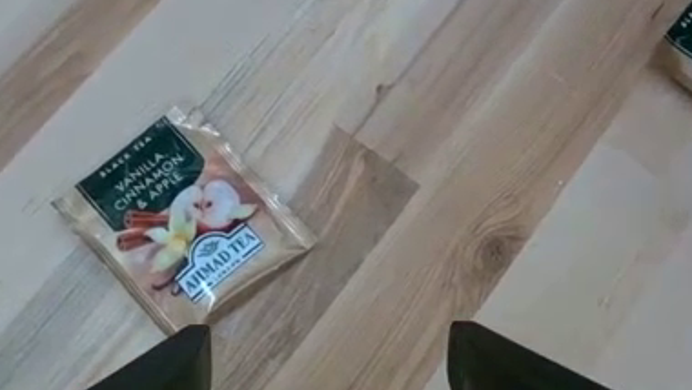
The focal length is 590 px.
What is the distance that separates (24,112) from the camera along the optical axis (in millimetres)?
223

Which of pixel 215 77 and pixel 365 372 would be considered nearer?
pixel 365 372

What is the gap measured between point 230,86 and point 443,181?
0.298 ft

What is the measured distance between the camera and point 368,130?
234 mm

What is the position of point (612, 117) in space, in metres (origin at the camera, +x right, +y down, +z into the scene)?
(0.103, -0.029, 0.246)

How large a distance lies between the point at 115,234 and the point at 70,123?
0.051m

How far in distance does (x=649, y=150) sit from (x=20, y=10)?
0.843 feet

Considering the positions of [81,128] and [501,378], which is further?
[81,128]

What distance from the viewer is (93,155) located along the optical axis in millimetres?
221

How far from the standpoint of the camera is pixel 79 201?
8.37 inches

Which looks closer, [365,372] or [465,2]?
[365,372]

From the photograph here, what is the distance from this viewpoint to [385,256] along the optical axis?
8.65 inches

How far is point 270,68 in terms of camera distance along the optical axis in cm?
23.9

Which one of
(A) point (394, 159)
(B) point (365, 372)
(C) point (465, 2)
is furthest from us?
(C) point (465, 2)

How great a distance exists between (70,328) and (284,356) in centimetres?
7.8

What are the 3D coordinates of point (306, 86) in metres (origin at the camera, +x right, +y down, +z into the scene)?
(-0.016, -0.042, 0.238)

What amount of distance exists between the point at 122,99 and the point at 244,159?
0.180ft

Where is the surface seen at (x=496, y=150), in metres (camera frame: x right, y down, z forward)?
(0.057, -0.017, 0.237)

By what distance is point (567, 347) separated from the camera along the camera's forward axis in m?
0.216

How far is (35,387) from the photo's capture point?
19.2cm

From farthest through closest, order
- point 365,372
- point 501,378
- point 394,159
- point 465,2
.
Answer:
point 465,2 > point 394,159 > point 365,372 > point 501,378

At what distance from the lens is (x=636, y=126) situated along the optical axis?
0.805ft

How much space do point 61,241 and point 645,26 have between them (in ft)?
0.810
